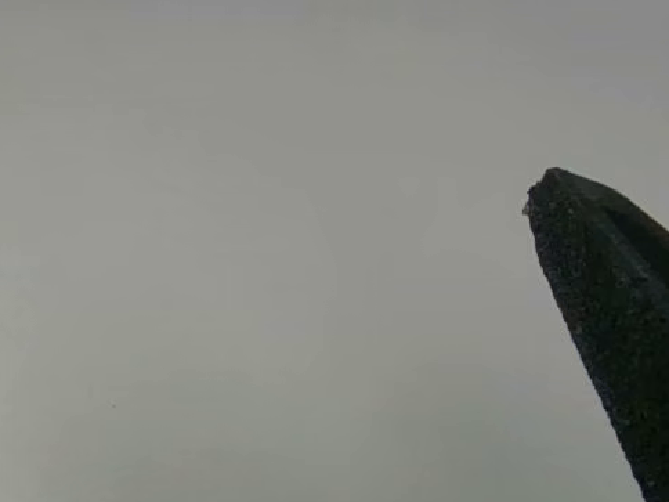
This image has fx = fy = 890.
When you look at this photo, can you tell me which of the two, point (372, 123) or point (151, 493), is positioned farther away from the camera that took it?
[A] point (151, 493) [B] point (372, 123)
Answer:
[B] point (372, 123)
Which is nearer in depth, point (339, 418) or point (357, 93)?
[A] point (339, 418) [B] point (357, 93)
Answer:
[A] point (339, 418)
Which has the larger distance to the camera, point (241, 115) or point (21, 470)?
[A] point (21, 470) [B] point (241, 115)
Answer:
[B] point (241, 115)
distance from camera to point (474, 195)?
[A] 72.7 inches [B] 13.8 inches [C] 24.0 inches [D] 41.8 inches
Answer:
[B] 13.8 inches
